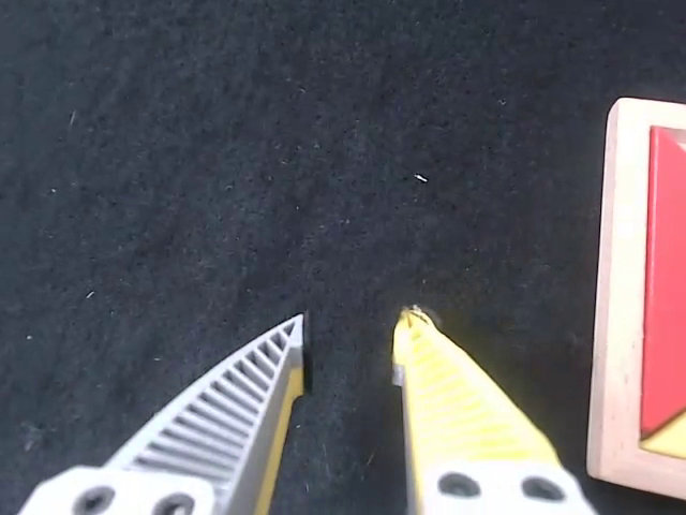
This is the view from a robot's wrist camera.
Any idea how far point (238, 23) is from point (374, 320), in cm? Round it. 13cm
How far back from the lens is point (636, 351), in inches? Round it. 5in
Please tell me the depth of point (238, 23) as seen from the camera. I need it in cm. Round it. 19cm
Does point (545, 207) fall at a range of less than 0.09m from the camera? Nope
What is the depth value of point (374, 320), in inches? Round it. 6in
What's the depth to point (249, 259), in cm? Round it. 16cm
